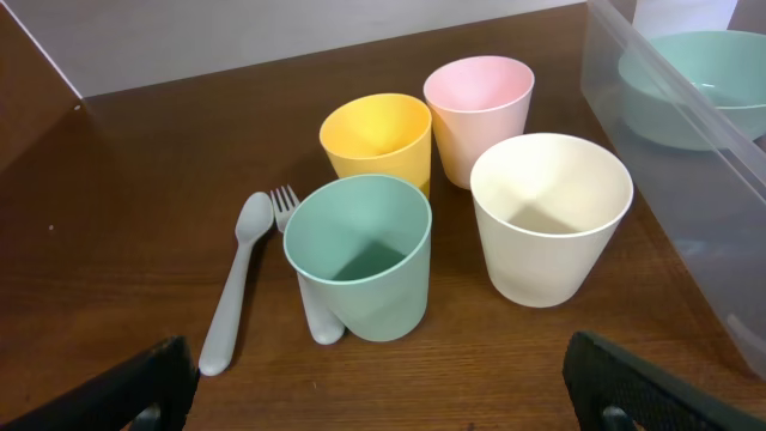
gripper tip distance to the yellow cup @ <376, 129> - 23 centimeters.
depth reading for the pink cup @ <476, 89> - 31 centimeters.
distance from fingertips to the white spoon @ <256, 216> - 26 centimeters.
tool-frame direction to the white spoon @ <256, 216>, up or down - Down.
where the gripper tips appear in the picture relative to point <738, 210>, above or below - Below.
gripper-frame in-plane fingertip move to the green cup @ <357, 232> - Left: 2 centimeters; down: 5 centimeters.
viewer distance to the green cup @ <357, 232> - 25 centimeters.
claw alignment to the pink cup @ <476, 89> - Right: 7 centimeters; up: 3 centimeters.
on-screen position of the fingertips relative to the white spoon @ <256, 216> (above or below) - Below.
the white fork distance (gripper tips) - 17 centimeters.
